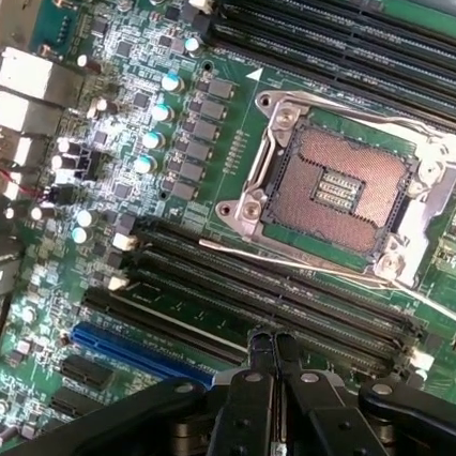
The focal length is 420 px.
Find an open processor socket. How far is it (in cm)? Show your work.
Position in the image: (338, 182)
Endpoints: (274, 168), (397, 214)
Size in the image = √((397 - 274)² + (214 - 168)²) = 131 px
Actual size ≈ 6.1 cm
Distance from the camera = focal length × actual size / size in the image = 420 × 6.1 / 131 = 19.6 cm
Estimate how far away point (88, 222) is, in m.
0.211
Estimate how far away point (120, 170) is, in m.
0.214
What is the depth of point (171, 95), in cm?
20.7
